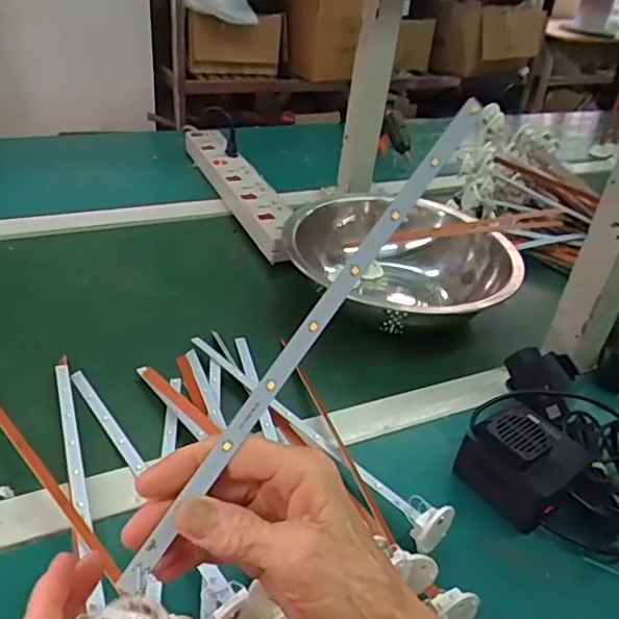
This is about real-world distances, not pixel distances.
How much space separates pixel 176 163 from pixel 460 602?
0.809 metres

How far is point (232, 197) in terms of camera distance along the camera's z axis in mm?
839

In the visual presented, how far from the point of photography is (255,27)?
2.007 m

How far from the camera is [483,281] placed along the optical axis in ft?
2.225

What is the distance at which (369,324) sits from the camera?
0.647 m

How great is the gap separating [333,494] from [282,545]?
0.034m

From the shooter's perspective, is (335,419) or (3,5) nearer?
(335,419)

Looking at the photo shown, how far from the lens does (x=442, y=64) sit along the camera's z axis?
100.58 inches

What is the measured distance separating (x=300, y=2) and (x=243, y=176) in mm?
1451

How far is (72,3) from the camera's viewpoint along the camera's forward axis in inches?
75.66

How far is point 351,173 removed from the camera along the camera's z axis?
94.6 centimetres

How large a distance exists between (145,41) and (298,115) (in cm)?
59.0

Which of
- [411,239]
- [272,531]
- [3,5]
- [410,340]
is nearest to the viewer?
[272,531]

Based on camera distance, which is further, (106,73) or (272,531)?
(106,73)

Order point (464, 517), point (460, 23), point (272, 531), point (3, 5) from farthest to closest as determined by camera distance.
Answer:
1. point (460, 23)
2. point (3, 5)
3. point (464, 517)
4. point (272, 531)

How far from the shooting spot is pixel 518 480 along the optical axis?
445 mm

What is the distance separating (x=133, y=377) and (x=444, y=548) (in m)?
0.303

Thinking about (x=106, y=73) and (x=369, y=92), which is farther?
(x=106, y=73)

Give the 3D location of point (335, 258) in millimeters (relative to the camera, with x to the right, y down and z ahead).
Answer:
(32, -63, 745)

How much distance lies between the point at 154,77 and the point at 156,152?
121.1cm

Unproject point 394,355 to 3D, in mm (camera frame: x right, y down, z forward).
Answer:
(91, 50, 644)

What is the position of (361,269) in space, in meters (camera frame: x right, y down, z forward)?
(0.024, -0.019, 0.283)

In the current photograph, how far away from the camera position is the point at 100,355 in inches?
22.37
